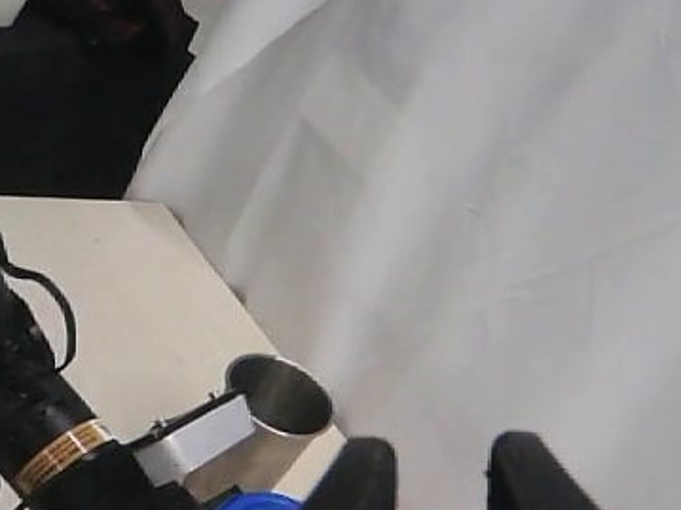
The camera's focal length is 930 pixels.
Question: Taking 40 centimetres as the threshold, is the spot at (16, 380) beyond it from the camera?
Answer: Yes.

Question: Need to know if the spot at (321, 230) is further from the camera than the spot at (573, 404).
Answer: Yes.

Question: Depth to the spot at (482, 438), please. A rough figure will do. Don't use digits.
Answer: Eighty-one centimetres.

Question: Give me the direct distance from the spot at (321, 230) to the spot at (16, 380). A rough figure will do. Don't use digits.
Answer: Forty-seven centimetres.

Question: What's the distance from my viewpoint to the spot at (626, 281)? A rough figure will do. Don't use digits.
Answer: Seventy-two centimetres.

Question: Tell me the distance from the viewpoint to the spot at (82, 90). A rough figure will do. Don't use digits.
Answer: One hundred ten centimetres.

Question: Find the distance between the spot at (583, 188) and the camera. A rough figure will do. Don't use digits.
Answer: Seventy-five centimetres.

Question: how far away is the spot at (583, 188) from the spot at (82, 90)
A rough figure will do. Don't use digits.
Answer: Sixty-one centimetres.

